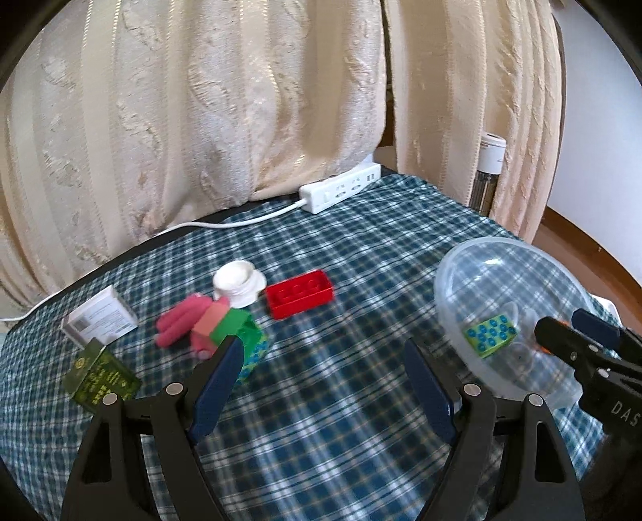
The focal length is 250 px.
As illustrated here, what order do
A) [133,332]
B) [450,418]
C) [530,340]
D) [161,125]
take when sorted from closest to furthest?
[450,418] < [530,340] < [133,332] < [161,125]

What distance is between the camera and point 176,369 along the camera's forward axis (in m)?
0.201

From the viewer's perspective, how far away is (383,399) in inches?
6.80

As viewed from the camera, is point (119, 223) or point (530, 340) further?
point (119, 223)

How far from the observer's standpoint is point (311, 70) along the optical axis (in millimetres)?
331

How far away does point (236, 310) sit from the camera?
0.176 m

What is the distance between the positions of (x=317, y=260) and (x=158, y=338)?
21.0 cm

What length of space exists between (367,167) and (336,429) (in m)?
0.429

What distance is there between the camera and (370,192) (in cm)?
44.5

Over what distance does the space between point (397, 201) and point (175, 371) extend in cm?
41.7

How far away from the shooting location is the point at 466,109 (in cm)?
37.4

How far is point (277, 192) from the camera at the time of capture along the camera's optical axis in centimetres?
41.6

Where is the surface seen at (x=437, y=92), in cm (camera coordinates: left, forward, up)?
(-25.0, 39.1, 39.2)

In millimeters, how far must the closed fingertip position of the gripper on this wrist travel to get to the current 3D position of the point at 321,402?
82

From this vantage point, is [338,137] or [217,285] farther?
[338,137]

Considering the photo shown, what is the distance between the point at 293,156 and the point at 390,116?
0.245 metres

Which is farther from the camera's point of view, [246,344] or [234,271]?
[234,271]

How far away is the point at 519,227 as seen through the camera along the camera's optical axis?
96.3 cm

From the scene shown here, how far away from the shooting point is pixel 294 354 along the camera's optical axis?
21.1 centimetres

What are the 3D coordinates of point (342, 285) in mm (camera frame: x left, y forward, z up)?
(-22, 270, -15)

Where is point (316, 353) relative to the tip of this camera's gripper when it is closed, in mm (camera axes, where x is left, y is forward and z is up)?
(5, 80, -37)

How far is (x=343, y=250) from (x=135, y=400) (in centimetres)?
28.3

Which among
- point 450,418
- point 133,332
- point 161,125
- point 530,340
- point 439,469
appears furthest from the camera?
point 161,125

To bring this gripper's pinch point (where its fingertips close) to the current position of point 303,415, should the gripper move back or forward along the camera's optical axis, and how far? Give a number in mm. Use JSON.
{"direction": "forward", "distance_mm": 38}

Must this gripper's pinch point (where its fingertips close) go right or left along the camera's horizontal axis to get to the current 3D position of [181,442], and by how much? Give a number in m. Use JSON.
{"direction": "left", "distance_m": 0.038}

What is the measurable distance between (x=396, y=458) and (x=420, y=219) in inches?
12.94

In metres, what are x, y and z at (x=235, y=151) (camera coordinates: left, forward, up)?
(0.129, 0.321, 0.179)
